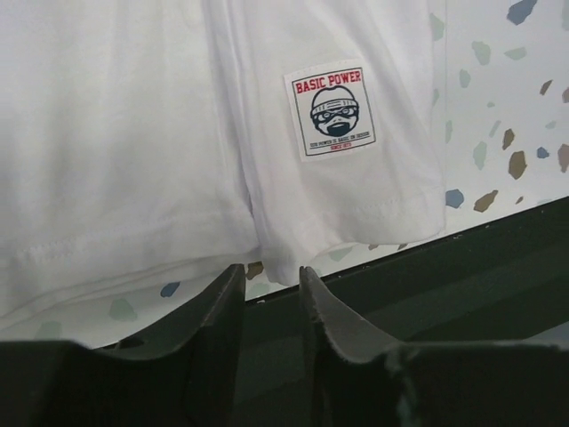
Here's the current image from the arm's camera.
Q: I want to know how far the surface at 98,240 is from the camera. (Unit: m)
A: About 0.161m.
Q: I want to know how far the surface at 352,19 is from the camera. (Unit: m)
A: About 0.163m.
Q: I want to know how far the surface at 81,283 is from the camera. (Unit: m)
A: About 0.165m.
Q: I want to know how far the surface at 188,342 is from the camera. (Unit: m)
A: About 0.072m.
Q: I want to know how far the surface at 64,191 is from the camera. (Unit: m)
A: About 0.150m.
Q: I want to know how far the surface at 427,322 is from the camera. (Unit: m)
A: About 0.238m.
